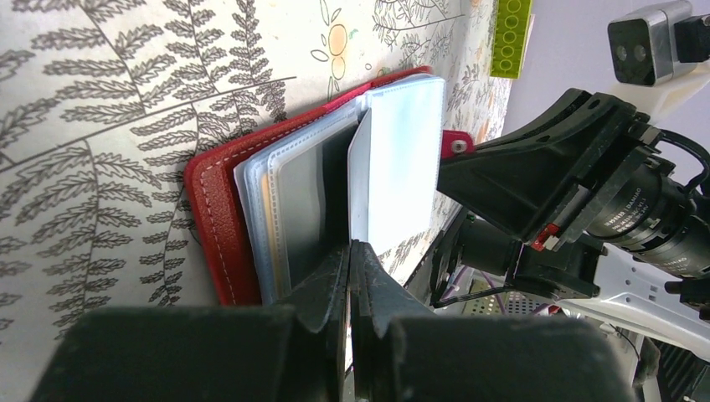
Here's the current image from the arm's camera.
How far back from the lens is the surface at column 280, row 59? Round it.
The camera is 11 centimetres from the surface at column 280, row 59.
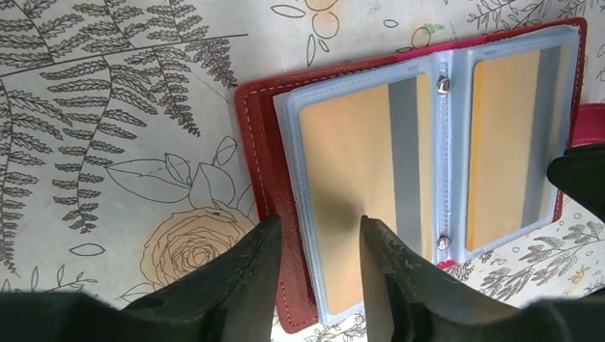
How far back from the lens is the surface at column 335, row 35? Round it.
The camera is 14 centimetres from the surface at column 335, row 35.
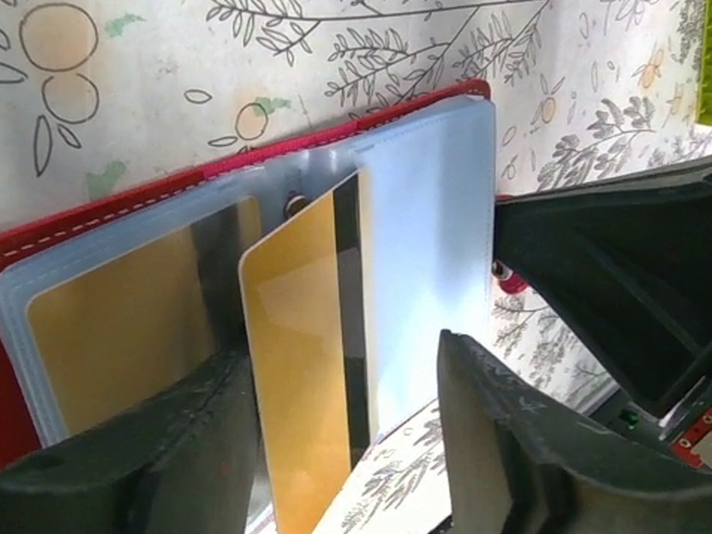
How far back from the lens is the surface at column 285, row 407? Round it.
The camera is 15 centimetres from the surface at column 285, row 407.
